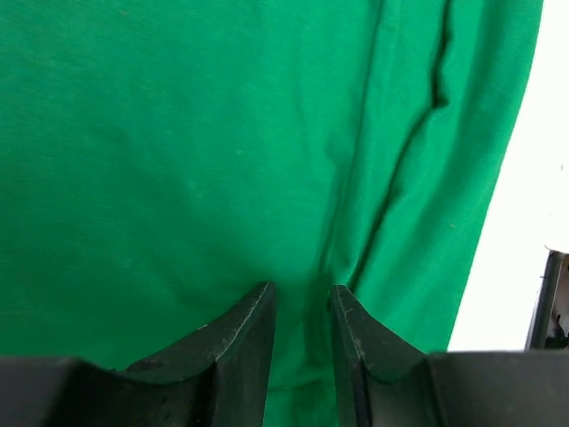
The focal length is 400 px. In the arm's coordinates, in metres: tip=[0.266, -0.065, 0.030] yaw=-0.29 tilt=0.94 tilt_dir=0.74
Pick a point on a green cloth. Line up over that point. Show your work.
Green cloth: at (199, 150)
Spot straight below the gripper: (292, 288)
Gap right in the image ~ -0.037 m
Gap up in the image ~ 0.051 m
Image right, in the arm's axes = (cos(yaw), sin(yaw)) = (cos(-0.29), sin(-0.29)) = (0.958, -0.286)
Image up, in the arm's axes = (-sin(yaw), cos(yaw)) = (0.286, 0.958)
Move = gap right * image right + gap up * image up = -0.037 * (0.958, -0.286) + 0.051 * (0.286, 0.958) = (-0.021, 0.059) m
New position = tip + move = (0.266, -0.065) + (-0.021, 0.059) = (0.245, -0.006) m
Length of the move = sqrt((-0.021)**2 + 0.059**2) = 0.063 m
Lined up before moving (within 0.02 m)? 0.063 >= 0.02, so no
